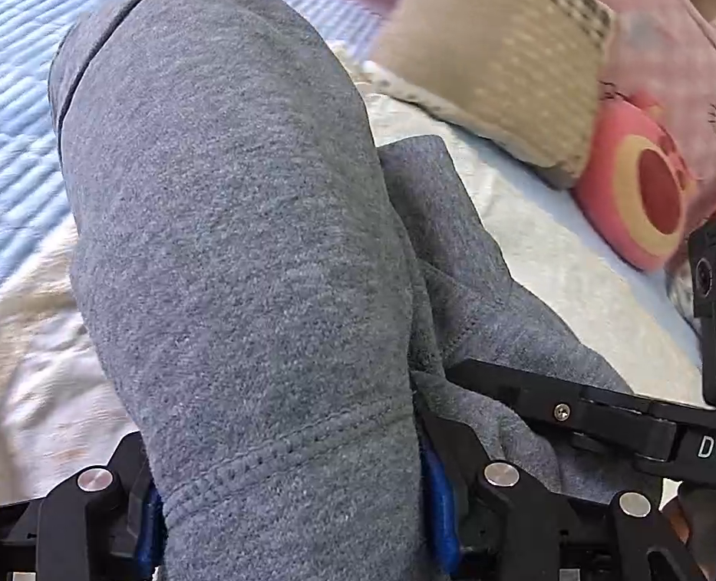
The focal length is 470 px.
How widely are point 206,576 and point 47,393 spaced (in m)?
0.157

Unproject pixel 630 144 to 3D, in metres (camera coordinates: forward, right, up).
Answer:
(0.701, 0.485, 0.243)

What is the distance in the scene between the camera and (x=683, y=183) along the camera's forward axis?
753mm

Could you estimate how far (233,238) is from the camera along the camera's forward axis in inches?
3.47

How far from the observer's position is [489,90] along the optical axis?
0.603 metres

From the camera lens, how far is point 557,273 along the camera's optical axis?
60.0 cm

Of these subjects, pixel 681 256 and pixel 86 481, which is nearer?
pixel 86 481

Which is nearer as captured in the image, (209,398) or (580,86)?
(209,398)

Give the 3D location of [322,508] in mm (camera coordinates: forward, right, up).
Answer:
(71, -5, -35)

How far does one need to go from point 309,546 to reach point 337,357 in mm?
34

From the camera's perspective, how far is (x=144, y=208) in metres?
0.090

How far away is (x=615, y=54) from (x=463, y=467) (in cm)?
93.7

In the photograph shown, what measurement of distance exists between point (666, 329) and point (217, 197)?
0.980 metres

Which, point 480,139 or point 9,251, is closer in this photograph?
point 9,251

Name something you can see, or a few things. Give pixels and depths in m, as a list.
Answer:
- beige pillow (501,72): 0.588 m
- pink plush (639,195): 0.719 m
- grey sweatshirt (240,279): 0.085 m

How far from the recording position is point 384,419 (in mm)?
83

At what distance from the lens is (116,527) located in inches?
2.59

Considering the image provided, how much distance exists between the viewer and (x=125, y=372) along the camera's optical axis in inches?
3.32
